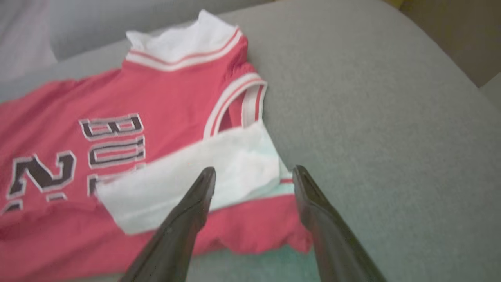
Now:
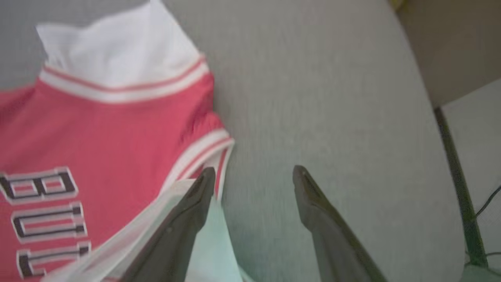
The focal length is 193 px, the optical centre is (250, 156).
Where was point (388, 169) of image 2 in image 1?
[457, 148]
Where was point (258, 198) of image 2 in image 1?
hidden
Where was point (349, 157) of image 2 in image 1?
[409, 144]
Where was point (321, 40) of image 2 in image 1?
[340, 39]
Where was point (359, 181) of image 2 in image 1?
[430, 167]
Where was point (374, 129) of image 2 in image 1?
[426, 109]
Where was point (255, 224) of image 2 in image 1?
hidden
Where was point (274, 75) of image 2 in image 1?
[302, 80]
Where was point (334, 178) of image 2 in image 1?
[400, 169]
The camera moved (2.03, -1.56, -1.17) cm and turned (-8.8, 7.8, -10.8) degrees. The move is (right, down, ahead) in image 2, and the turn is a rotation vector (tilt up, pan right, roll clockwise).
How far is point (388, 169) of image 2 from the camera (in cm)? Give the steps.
In image 1: (457, 148)
Lens distortion: too large to triangulate
Estimated depth: about 21.4 cm
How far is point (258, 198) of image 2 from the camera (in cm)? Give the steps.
In image 1: hidden, so can't triangulate
Estimated depth: about 18.7 cm
